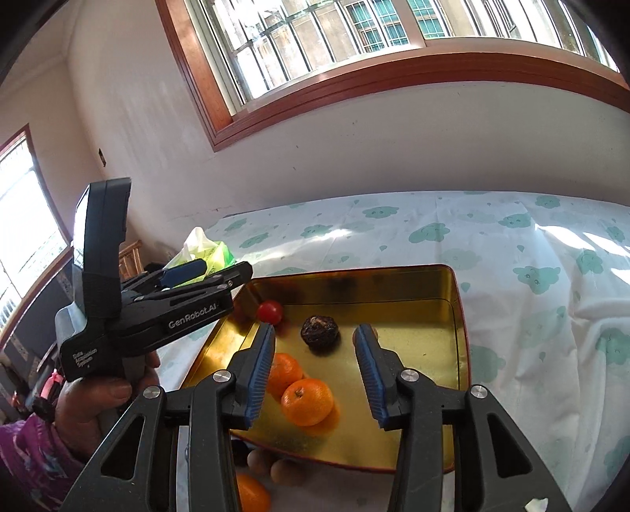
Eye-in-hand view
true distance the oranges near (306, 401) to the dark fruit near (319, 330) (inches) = 3
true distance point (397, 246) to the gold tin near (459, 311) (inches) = 7
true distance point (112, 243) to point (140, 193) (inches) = 74
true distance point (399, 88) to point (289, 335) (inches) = 21
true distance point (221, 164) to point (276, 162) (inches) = 11
